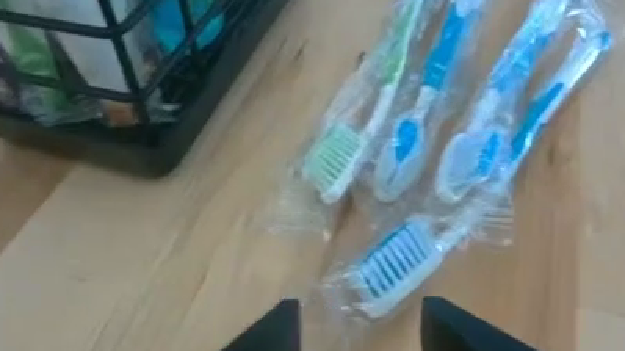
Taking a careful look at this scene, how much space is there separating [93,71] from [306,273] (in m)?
0.09

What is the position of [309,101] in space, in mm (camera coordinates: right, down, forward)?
(-1, -30, 210)

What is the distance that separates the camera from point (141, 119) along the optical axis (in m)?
0.17

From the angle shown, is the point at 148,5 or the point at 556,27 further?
the point at 556,27

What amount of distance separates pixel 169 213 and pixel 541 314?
12.1cm

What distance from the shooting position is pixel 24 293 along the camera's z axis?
150 millimetres

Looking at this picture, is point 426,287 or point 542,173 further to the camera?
point 542,173

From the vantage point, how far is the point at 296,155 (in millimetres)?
188

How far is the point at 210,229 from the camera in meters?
0.17

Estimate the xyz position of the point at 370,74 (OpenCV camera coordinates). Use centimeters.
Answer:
(2.5, -4.2, 22.0)

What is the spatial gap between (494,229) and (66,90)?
0.14 metres

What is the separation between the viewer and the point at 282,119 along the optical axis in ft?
0.66

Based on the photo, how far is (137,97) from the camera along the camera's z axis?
15.7cm

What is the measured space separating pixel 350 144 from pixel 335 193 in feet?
0.07

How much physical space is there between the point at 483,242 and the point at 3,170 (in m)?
0.17

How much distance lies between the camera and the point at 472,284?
0.498 feet

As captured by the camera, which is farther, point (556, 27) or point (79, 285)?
point (556, 27)

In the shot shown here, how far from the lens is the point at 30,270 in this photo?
0.510ft

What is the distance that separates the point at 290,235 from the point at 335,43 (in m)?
0.11

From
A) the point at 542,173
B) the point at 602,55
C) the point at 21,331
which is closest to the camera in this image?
the point at 21,331

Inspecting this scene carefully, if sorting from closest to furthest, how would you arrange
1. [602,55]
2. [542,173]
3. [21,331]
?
[21,331]
[542,173]
[602,55]

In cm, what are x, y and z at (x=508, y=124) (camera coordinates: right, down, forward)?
(6.8, -1.7, 17.6)

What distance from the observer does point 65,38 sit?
14.8 centimetres
